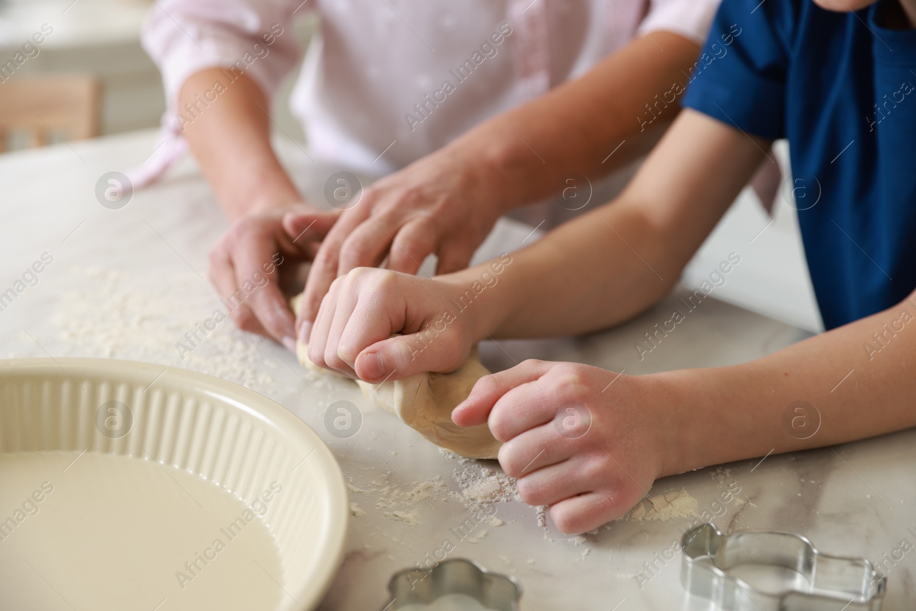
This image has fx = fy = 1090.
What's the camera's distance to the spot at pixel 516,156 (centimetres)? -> 111.6 cm
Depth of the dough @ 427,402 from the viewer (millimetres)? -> 820 mm
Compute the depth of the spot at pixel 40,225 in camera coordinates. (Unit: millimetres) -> 1219 mm
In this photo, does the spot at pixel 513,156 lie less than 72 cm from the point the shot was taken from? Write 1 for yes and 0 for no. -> 0
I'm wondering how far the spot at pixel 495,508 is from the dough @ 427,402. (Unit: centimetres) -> 9.8 cm
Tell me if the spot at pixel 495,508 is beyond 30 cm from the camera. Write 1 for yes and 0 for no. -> 1
